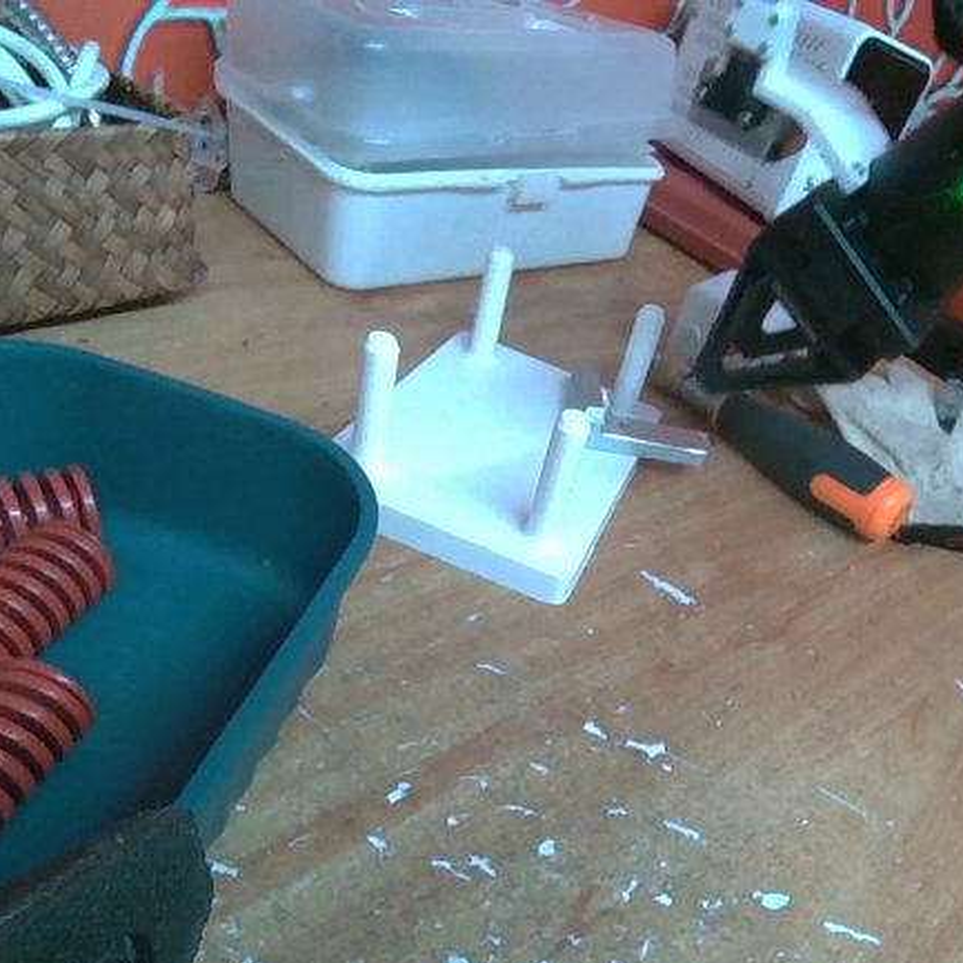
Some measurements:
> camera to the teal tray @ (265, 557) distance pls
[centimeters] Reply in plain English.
It's roughly 31.2 centimetres from the lens.
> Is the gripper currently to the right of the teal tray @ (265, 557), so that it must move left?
yes
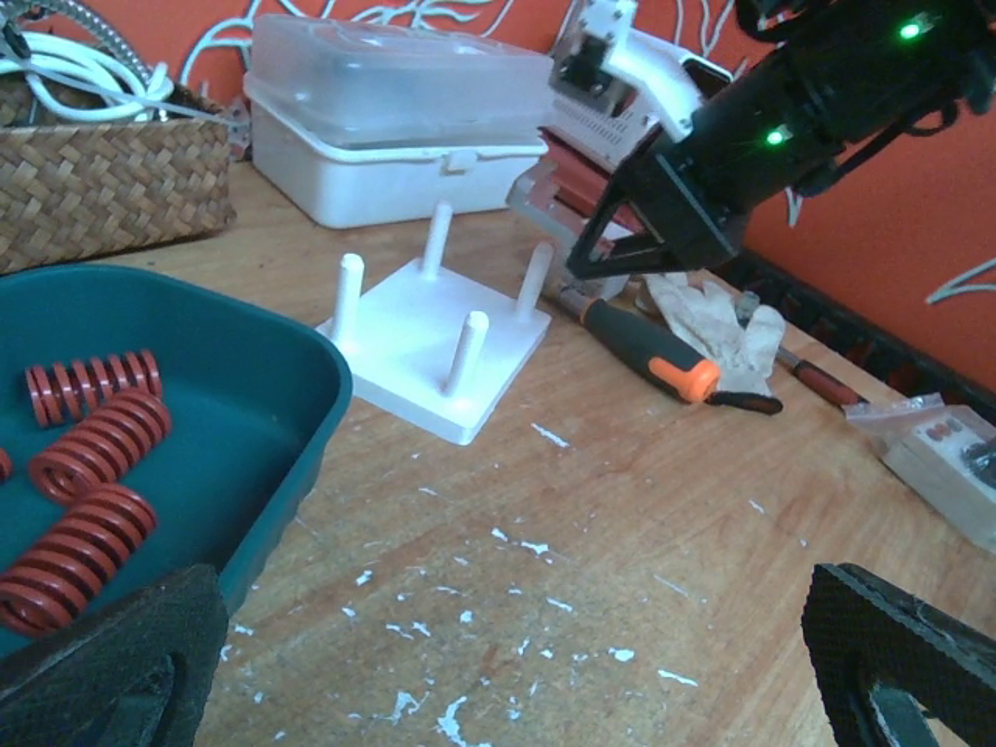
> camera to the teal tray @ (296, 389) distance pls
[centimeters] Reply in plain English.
It's roughly 30.8 centimetres from the lens.
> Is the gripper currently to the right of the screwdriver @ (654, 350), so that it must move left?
no
